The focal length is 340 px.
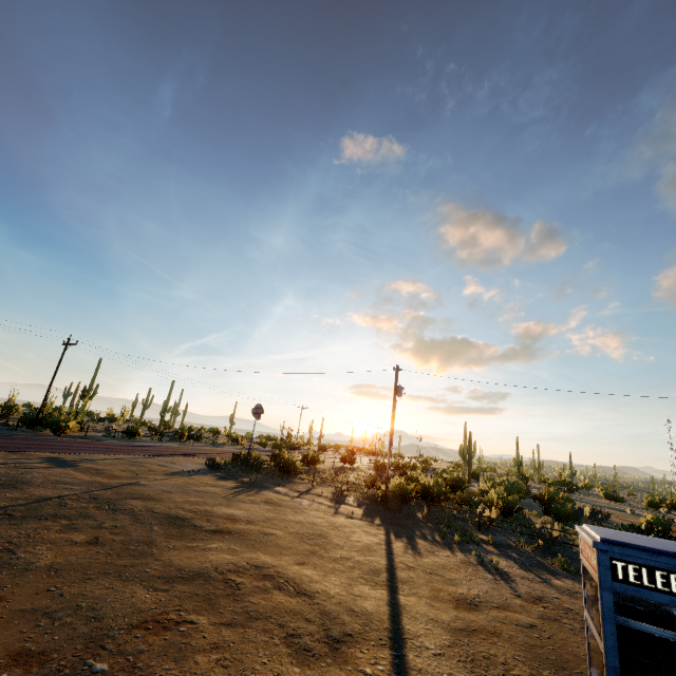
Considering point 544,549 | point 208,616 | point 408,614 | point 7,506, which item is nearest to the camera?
point 208,616

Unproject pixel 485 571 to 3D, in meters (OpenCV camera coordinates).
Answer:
(4.50, 7.15, 10.33)

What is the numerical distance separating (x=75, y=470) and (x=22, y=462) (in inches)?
90.8

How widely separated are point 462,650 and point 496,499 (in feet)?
58.0

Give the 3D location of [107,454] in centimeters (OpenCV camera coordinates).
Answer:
(-1447, 732, 2119)

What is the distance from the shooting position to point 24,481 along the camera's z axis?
12094 mm

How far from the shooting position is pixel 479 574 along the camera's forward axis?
10.0 metres

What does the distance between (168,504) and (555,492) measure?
4056cm

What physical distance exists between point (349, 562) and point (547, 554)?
10041 millimetres

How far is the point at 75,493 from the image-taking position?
455 inches

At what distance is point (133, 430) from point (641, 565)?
1596 inches

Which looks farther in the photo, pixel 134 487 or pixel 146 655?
pixel 134 487

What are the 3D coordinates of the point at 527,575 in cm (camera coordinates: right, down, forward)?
(603, 754, 1074)

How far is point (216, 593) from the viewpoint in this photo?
21.6 ft

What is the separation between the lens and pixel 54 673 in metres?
4.12

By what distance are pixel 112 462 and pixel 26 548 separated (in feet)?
43.5

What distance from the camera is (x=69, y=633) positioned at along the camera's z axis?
4848 millimetres

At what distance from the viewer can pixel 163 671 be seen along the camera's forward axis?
14.4 feet

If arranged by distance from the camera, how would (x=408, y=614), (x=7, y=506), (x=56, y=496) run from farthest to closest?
(x=56, y=496) → (x=7, y=506) → (x=408, y=614)

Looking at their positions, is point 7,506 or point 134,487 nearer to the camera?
point 7,506

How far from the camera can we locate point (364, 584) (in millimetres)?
8016

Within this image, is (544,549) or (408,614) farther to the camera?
(544,549)

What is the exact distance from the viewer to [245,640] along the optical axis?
5250 millimetres
